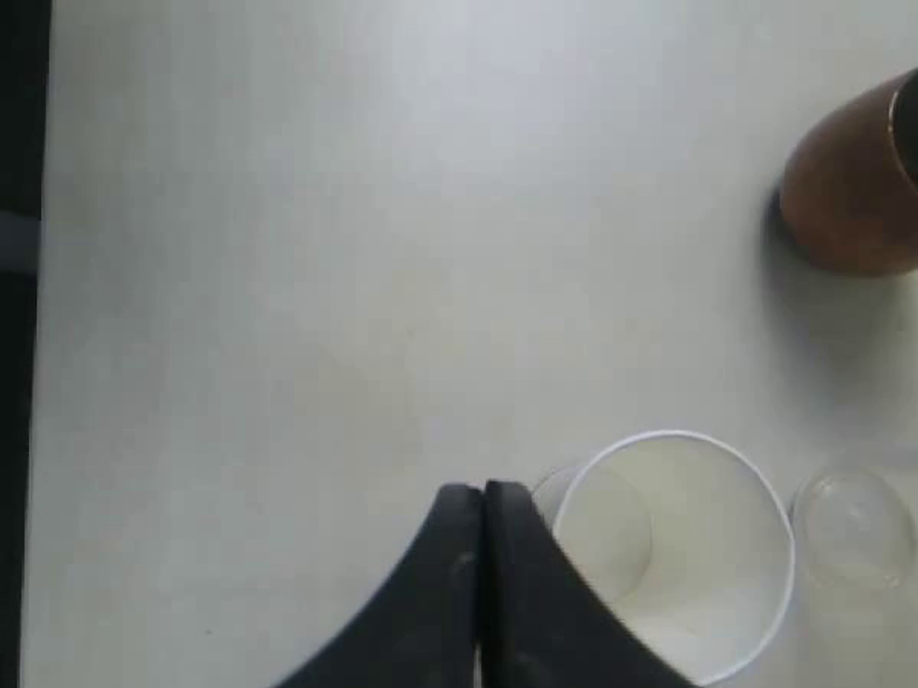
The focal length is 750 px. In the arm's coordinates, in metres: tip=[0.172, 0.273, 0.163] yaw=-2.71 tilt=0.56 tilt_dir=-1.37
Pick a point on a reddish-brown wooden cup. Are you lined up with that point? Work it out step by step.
Reddish-brown wooden cup: at (881, 170)
Spot straight below the gripper: (410, 500)
Offset right in the image ~ 0.163 m
Offset up in the image ~ 0.122 m
Image right, in the arm's axes = (cos(yaw), sin(yaw)) = (cos(-2.71), sin(-2.71)) = (-0.908, -0.418)
Image up, in the arm's axes = (-sin(yaw), cos(yaw)) = (0.418, -0.908)
Move = offset right * image right + offset up * image up = 0.163 * (-0.908, -0.418) + 0.122 * (0.418, -0.908) = (-0.097, -0.179) m
Target = tip + move = (0.172, 0.273) + (-0.097, -0.179) = (0.075, 0.094) m
Distance to move = sqrt((-0.097)**2 + (-0.179)**2) = 0.204 m
Lined up (within 0.02 m)? 0.204 >= 0.02, so no
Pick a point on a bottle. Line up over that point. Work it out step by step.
Bottle: at (854, 529)
Spot straight below the gripper: (410, 500)
Offset right in the image ~ 0.189 m
Offset up in the image ~ -0.010 m
Image right, in the arm's axes = (cos(yaw), sin(yaw)) = (cos(-2.71), sin(-2.71)) = (-0.908, -0.418)
Image up, in the arm's axes = (-sin(yaw), cos(yaw)) = (0.418, -0.908)
Move = offset right * image right + offset up * image up = 0.189 * (-0.908, -0.418) + (-0.010) * (0.418, -0.908) = (-0.176, -0.070) m
Target = tip + move = (0.172, 0.273) + (-0.176, -0.070) = (-0.004, 0.203) m
Distance to move = sqrt((-0.176)**2 + (-0.070)**2) = 0.189 m
Lined up before moving (within 0.02 m)? 0.189 >= 0.02, so no
